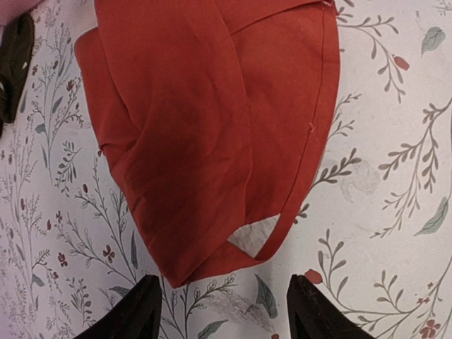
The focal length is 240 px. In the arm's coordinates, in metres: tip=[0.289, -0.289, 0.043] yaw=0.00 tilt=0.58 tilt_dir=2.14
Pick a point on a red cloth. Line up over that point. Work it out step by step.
Red cloth: pixel (210, 93)
Spot straight below the gripper: (247, 258)
Gap right in the image ≈ -0.021 m
Gap up in the image ≈ 0.095 m
Image right, in the arm's axes = (cos(yaw), sin(yaw)) = (cos(0.00), sin(0.00)) = (1.000, 0.000)
Image up, in the arm's axes = (-sin(yaw), cos(yaw)) = (0.000, 1.000)
Move = gap right × image right + gap up × image up = -0.021 × (1.000, 0.000) + 0.095 × (0.000, 1.000) = (-0.021, 0.095) m
New position = tip + move = (0.289, -0.289) + (-0.021, 0.095) = (0.268, -0.194) m
Length of the move = √((-0.021)² + 0.095²) = 0.097 m
Lined up before the move (within 0.02 m)? 0.097 ≥ 0.02, so no
